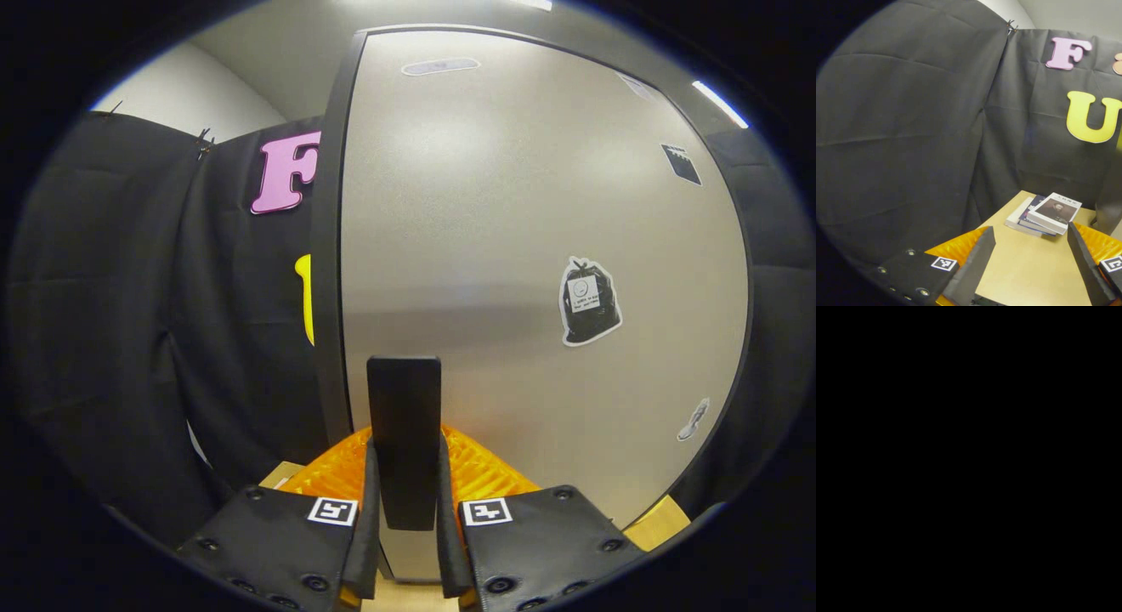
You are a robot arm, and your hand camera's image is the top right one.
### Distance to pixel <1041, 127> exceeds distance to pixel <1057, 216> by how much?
33.4 cm

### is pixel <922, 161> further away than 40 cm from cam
Yes

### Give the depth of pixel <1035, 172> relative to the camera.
90.2 cm

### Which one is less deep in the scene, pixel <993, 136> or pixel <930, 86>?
Pixel <930, 86>

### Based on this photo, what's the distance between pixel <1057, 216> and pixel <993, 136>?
67.9 cm

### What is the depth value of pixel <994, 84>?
99.1 cm

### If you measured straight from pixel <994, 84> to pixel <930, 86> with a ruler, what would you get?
47.7 cm

